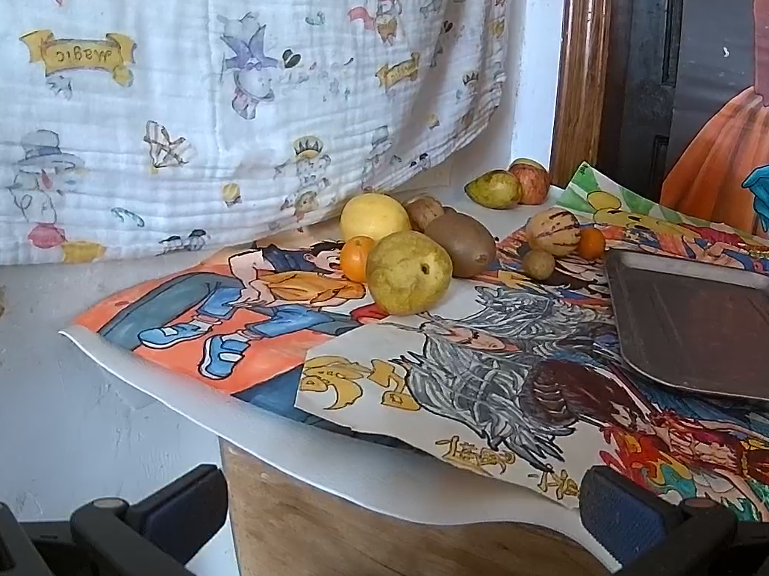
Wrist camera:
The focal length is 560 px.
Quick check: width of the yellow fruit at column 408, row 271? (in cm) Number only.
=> 5.3
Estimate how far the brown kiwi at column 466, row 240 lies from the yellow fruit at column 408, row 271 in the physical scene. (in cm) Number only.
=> 10.2
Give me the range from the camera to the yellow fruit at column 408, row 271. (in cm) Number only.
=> 33.0
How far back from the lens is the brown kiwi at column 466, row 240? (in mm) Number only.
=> 415
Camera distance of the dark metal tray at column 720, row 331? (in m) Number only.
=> 0.377
